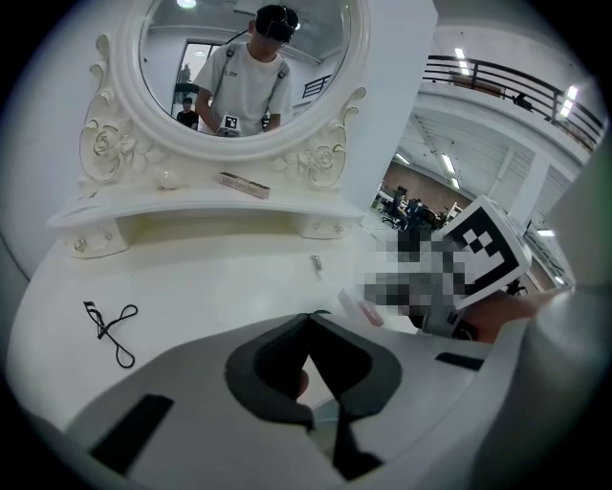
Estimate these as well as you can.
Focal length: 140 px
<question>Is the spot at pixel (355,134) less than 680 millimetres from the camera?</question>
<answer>Yes.</answer>
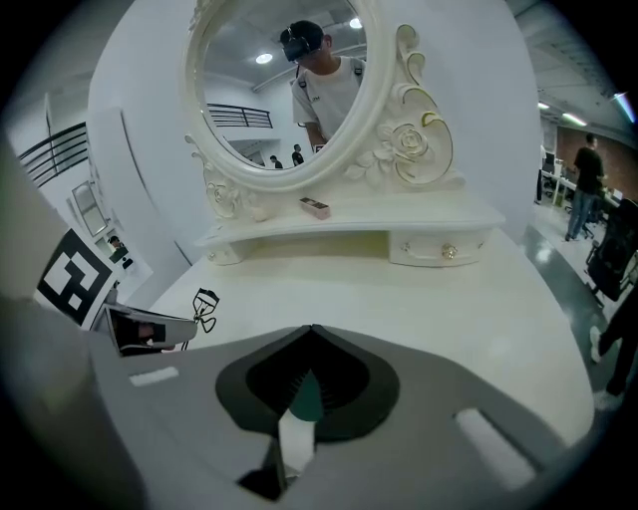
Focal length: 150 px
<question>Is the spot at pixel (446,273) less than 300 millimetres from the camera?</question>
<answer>Yes.</answer>
